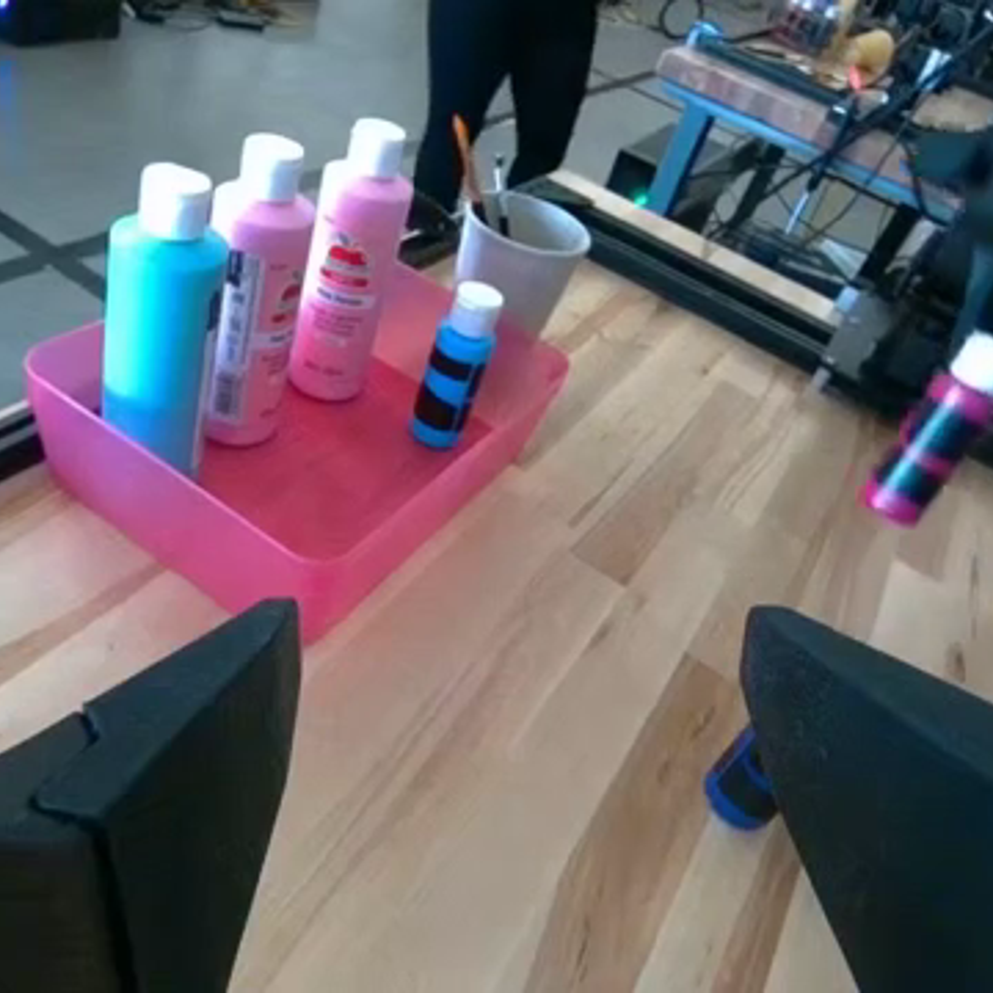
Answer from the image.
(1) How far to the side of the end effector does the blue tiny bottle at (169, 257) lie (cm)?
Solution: 12.2 centimetres left
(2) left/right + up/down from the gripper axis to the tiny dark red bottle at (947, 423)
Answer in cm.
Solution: 23.7 centimetres right, then 5.6 centimetres down
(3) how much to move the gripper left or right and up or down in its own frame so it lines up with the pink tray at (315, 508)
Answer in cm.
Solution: 7.9 centimetres left, then 11.2 centimetres down
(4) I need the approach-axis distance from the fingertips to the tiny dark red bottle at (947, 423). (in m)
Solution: 0.328 metres
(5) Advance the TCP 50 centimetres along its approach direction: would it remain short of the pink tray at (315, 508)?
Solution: Nope
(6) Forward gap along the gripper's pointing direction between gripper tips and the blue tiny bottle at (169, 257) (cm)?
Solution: 28.0 centimetres
